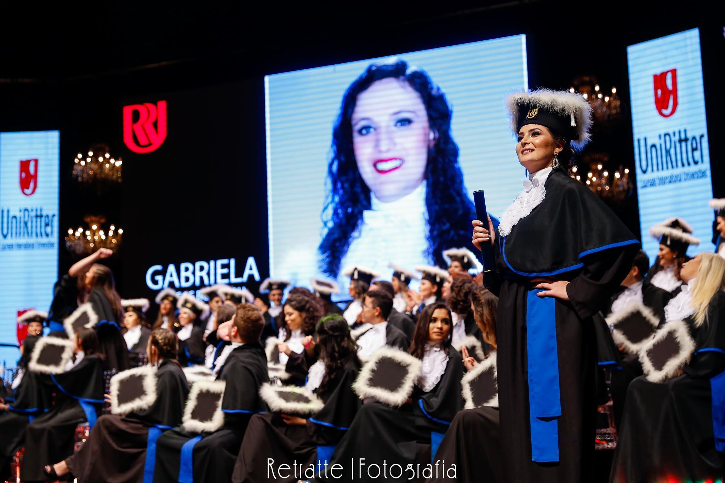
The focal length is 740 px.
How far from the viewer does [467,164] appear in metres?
10.8

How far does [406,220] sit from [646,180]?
344cm

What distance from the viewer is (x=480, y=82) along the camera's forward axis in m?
10.8

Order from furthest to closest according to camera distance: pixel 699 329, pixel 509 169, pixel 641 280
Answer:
pixel 509 169 > pixel 641 280 > pixel 699 329

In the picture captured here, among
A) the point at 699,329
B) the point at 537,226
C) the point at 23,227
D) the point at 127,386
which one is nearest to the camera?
the point at 537,226

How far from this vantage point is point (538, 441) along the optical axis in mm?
2455

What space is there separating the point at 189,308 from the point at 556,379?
25.2 feet

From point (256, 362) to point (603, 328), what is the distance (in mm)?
2560

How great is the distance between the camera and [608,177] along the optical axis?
1049cm

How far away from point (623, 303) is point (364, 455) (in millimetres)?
3568

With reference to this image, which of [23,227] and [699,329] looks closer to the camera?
[699,329]

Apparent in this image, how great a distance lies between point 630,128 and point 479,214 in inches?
343

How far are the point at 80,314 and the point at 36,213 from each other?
313 inches

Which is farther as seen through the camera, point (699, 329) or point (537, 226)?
point (699, 329)

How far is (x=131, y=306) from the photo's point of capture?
9.74 meters

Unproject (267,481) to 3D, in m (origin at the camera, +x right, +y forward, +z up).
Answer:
(-0.66, 5.14, -1.67)

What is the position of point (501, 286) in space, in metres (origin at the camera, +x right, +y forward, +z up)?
(0.53, 2.81, -0.17)

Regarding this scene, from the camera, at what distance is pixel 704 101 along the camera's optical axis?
962 centimetres

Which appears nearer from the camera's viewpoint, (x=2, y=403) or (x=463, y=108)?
(x=2, y=403)

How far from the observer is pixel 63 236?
46.9 ft

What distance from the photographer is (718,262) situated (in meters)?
4.58

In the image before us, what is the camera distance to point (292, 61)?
41.8ft

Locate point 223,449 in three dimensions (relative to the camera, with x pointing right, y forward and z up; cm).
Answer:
(-101, 534, -151)
